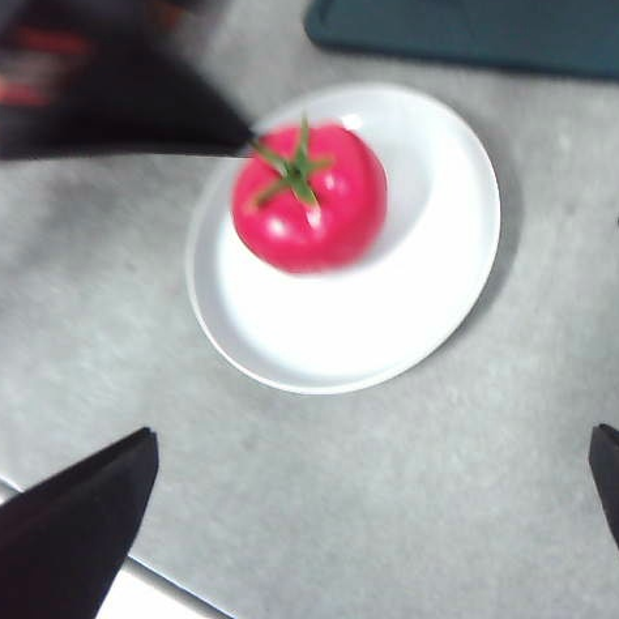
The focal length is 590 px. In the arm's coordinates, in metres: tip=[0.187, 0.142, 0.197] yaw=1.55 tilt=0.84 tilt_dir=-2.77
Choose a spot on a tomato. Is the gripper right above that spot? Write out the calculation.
Tomato: at (308, 193)
Spot straight below the gripper: (516, 502)
Gap right in the picture ≈ -0.078 m
Gap up in the picture ≈ 0.140 m
Picture right, in the arm's axes = (cos(yaw), sin(yaw)) = (cos(1.55), sin(1.55)) = (0.021, 1.000)
Picture up, in the arm's axes = (-sin(yaw), cos(yaw)) = (-1.000, 0.021)
Move = gap right × picture right + gap up × picture up = -0.078 × (0.021, 1.000) + 0.140 × (-1.000, 0.021) = (-0.142, -0.075) m
New position = tip + move = (0.187, 0.142) + (-0.142, -0.075) = (0.045, 0.067) m
Distance to move = √((-0.142)² + (-0.075)²) = 0.161 m
Lined up (within 0.02 m)? 0.161 ≥ 0.02, so no
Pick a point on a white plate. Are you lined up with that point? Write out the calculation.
White plate: at (350, 328)
Spot straight below the gripper: (516, 502)
Gap right in the picture ≈ -0.081 m
Gap up in the picture ≈ 0.091 m
Picture right, in the arm's axes = (cos(yaw), sin(yaw)) = (cos(1.55), sin(1.55)) = (0.021, 1.000)
Picture up, in the arm's axes = (-sin(yaw), cos(yaw)) = (-1.000, 0.021)
Move = gap right × picture right + gap up × picture up = -0.081 × (0.021, 1.000) + 0.091 × (-1.000, 0.021) = (-0.093, -0.079) m
New position = tip + move = (0.187, 0.142) + (-0.093, -0.079) = (0.094, 0.063) m
Distance to move = √((-0.093)² + (-0.079)²) = 0.122 m
Lined up (within 0.02 m)? 0.122 ≥ 0.02, so no
